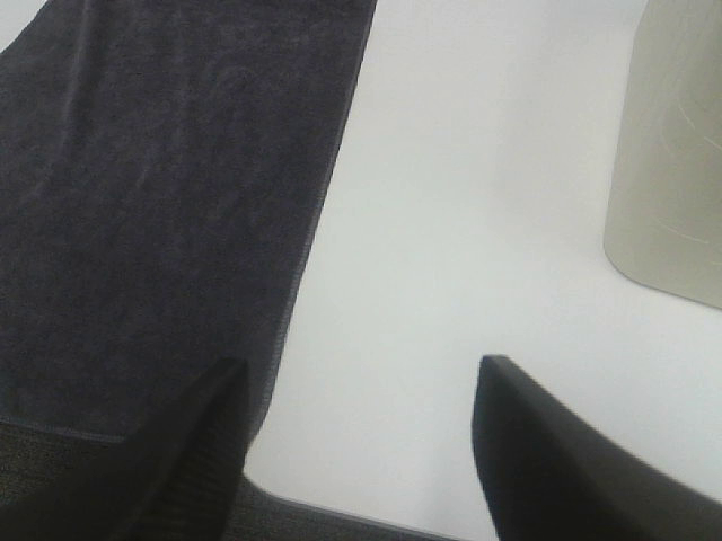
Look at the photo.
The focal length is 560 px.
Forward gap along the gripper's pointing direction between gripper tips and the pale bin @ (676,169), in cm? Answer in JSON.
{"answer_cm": 19.8}
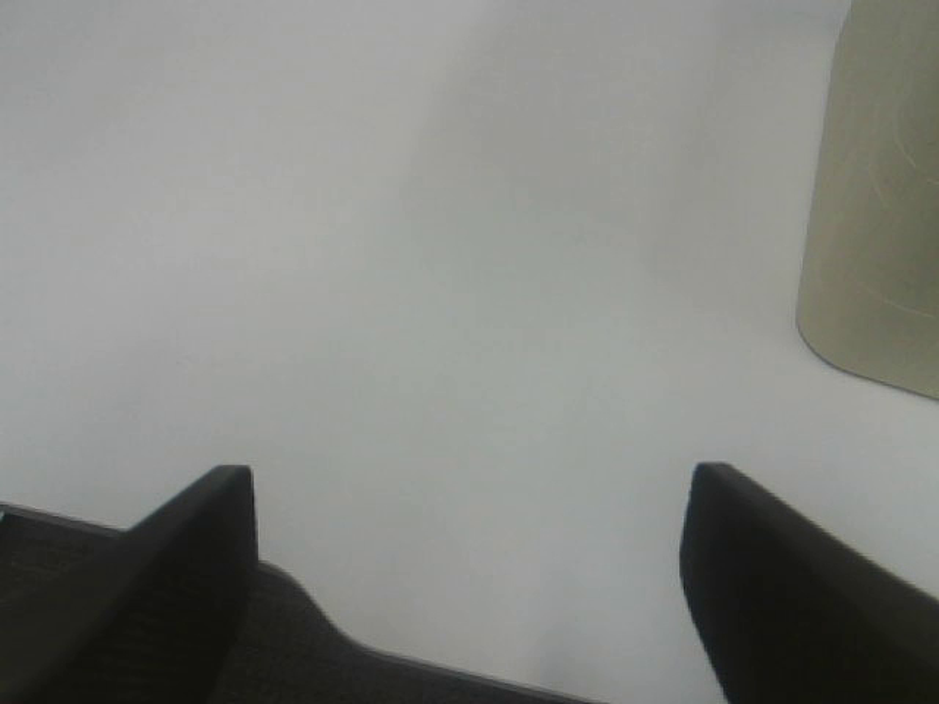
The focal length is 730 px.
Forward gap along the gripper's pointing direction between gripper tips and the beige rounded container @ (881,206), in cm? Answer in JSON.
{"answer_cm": 20.1}
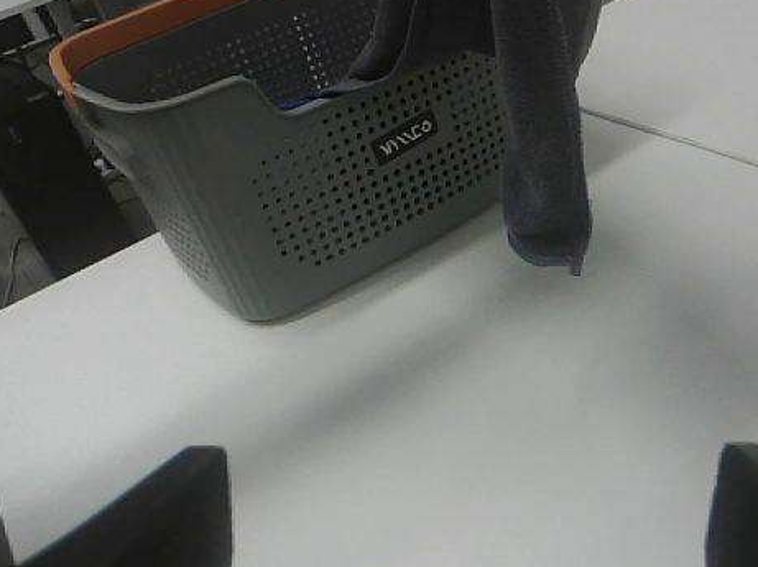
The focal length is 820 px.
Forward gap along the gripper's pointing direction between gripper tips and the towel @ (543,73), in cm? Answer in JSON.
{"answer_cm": 24.4}
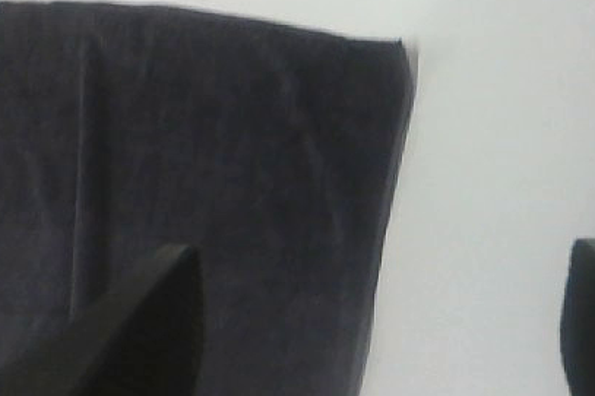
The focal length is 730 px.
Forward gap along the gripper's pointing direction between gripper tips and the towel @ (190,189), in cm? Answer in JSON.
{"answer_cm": 30.3}
